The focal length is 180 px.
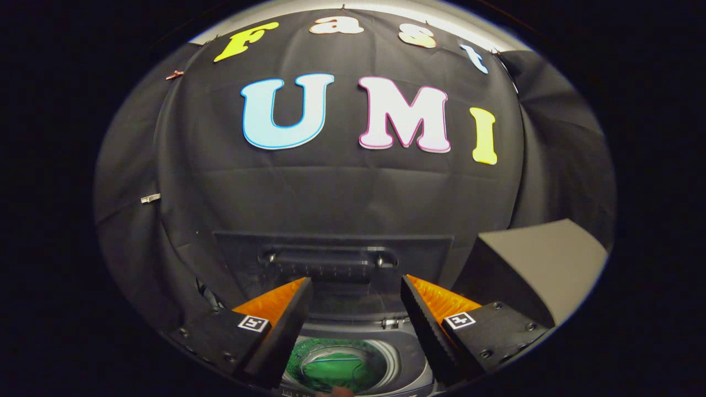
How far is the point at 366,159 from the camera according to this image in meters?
0.58

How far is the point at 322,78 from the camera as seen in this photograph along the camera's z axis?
0.47m

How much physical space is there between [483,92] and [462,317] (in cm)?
103.4

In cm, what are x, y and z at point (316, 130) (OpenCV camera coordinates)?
(-13.7, -28.2, 53.2)

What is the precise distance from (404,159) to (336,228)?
36.8cm

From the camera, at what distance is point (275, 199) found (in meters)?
0.57

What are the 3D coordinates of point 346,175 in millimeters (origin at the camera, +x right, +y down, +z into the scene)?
(-39, -117, 589)

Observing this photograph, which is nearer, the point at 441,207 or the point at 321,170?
the point at 321,170

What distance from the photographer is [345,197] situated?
608 millimetres

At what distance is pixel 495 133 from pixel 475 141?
0.17 m

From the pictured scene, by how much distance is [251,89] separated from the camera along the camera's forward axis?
1.448ft

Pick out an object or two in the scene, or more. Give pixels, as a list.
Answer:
- washing machine drum (386,353)

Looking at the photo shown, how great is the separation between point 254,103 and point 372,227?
68.5cm

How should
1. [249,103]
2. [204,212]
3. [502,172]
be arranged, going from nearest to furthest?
[249,103], [204,212], [502,172]

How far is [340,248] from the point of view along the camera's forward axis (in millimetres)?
248

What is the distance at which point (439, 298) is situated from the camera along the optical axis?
0.338 ft

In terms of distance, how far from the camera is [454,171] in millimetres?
648
